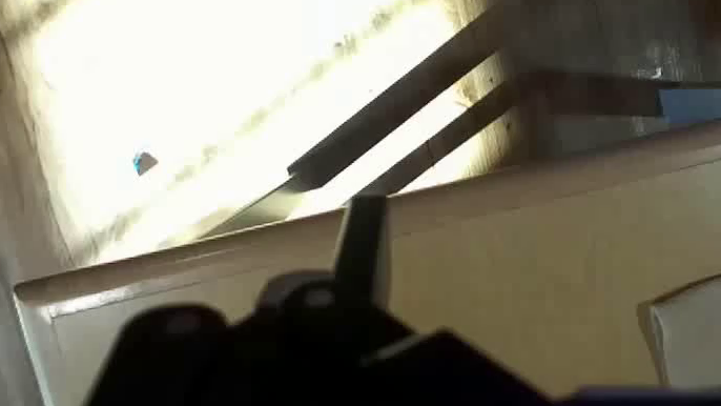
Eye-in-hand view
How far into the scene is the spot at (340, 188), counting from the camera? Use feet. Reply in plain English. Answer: Roughly 4.4 feet.
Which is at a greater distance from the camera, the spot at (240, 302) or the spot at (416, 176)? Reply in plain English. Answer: I think the spot at (416, 176).
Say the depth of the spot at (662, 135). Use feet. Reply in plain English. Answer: Its depth is about 1.7 feet.
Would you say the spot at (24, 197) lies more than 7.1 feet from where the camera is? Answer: no
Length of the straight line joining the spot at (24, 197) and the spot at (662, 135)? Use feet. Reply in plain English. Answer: My estimate is 3.8 feet.
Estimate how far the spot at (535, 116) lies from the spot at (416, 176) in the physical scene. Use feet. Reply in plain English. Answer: Around 0.7 feet, point to point.
